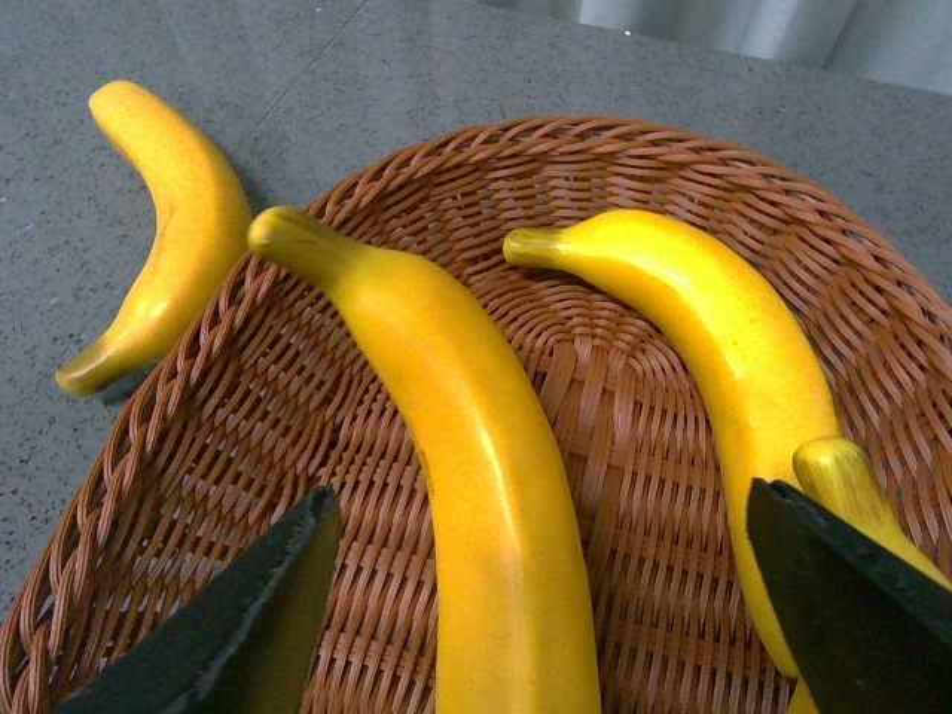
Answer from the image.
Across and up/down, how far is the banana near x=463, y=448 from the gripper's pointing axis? 1.2 centimeters to the left; 2.8 centimeters down
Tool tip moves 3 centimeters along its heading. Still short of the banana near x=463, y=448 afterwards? Yes
